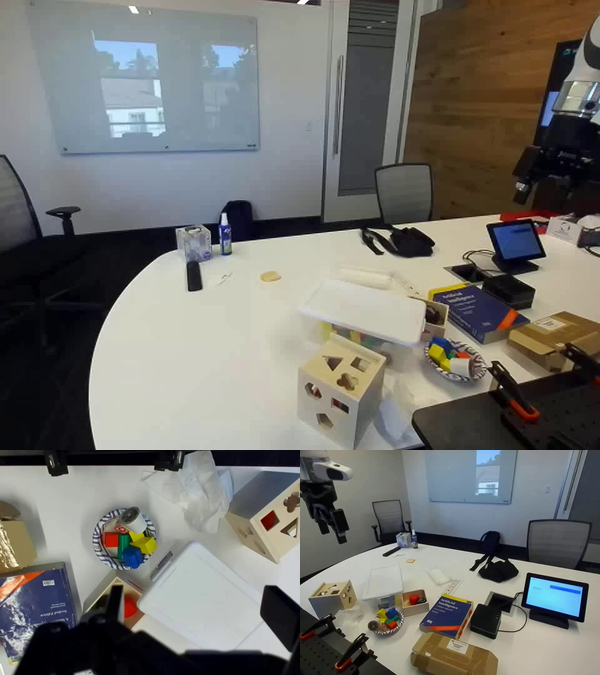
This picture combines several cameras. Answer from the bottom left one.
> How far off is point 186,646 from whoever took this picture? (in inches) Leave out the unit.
32.4
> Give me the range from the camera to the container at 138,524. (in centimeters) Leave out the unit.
57.1
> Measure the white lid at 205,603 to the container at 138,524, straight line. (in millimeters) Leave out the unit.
248
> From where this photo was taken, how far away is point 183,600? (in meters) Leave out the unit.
0.610
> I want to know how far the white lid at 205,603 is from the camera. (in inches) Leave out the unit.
24.7
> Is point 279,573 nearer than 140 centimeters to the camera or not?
Yes.
